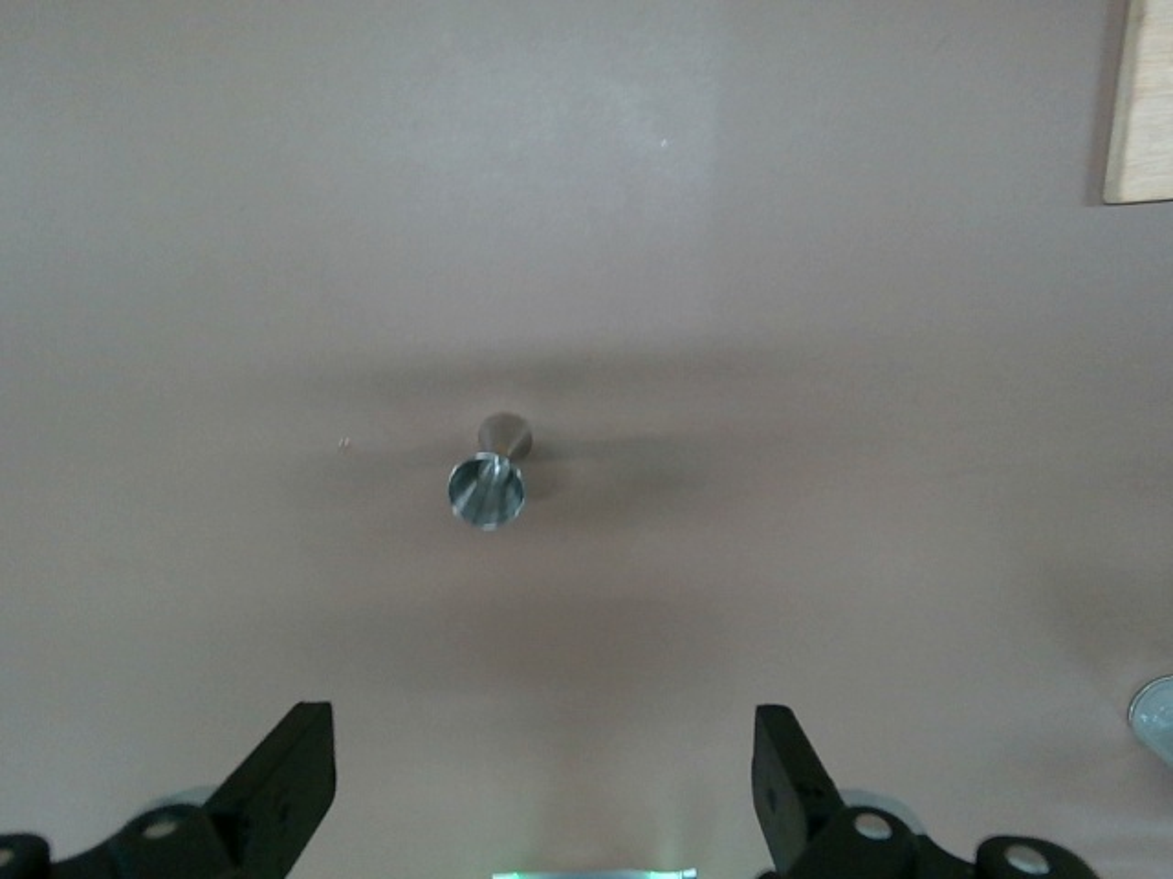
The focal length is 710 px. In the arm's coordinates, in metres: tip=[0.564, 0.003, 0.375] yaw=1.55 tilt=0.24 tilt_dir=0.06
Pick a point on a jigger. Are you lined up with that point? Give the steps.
Jigger: pixel (486, 489)
Going straight down, the gripper lands at: (567, 364)
Error right in the picture ≈ -0.051 m
Error up in the picture ≈ -0.055 m
Picture right, in the arm's axes = (cos(yaw), sin(yaw)) = (cos(1.55), sin(1.55)) = (0.021, 1.000)
Picture up, in the arm's axes = (-sin(yaw), cos(yaw)) = (-1.000, 0.021)
Move = error right · picture right + error up · picture up = -0.051 · (0.021, 1.000) + (-0.055) · (-1.000, 0.021) = (0.054, -0.052) m
Goal = tip + move = (0.564, 0.003) + (0.054, -0.052) = (0.618, -0.049) m
Distance to move = √(0.054² + (-0.052)²) = 0.075 m
Lined up (within 0.02 m)? 0.075 ≥ 0.02, so no
